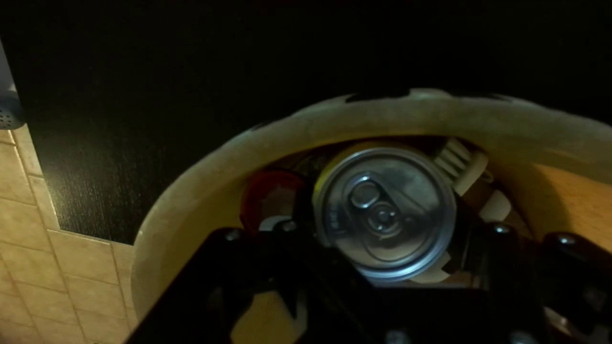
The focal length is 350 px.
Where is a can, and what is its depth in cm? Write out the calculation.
Position in the image: (383, 196)
Edges: (327, 164), (444, 252)
Size in the image = sqrt((444 - 327)^2 + (252 - 164)^2) = 146 px
Physical size: about 5.7 cm
Distance = focal length * physical size / size in the image = 350 * 5.7 / 146 = 13.7 cm
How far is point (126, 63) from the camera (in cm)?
28.6
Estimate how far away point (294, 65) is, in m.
0.270
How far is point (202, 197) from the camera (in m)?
0.152
